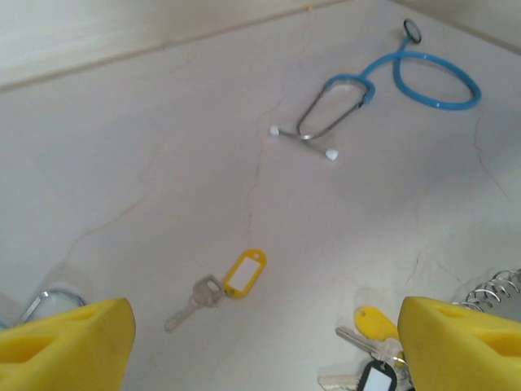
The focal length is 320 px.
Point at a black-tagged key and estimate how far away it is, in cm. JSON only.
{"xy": [378, 376], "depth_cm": 21.8}
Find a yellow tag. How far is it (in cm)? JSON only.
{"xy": [241, 278], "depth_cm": 26.2}
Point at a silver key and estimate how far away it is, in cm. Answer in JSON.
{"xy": [205, 296], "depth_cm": 25.4}
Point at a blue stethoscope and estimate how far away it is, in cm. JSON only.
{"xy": [413, 37], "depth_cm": 53.8}
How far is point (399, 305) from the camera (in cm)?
25.4
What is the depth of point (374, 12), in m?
0.630
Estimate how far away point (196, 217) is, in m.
0.305
